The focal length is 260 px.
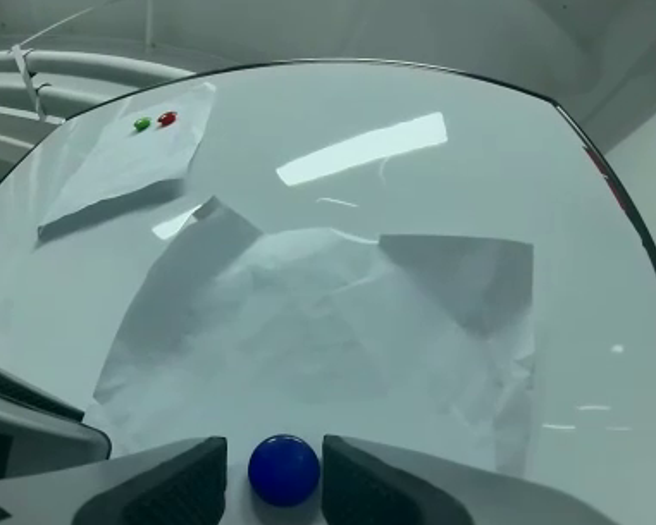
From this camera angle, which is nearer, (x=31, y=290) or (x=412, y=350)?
(x=412, y=350)

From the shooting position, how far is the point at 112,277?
5.75 inches

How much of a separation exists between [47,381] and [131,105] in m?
0.564

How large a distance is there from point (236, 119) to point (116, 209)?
0.562ft

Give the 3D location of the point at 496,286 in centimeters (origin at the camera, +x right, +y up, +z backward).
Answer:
(8.5, -0.9, -12.4)

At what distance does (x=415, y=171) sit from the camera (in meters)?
0.206

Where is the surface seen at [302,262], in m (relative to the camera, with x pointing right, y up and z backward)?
(-0.014, 0.000, -0.147)

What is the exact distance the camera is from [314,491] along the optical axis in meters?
0.078

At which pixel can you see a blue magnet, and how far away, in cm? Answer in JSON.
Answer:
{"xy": [284, 469], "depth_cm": 8.5}

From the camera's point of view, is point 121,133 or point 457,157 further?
point 121,133

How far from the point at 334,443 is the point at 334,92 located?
0.373 metres

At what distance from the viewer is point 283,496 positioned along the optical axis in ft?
0.235

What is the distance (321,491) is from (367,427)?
3.3 cm

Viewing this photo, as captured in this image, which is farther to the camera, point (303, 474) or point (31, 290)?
point (31, 290)

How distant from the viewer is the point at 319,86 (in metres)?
0.337

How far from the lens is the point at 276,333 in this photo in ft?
0.397

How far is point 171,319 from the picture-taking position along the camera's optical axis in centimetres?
12.5

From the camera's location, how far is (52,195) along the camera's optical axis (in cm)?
23.5
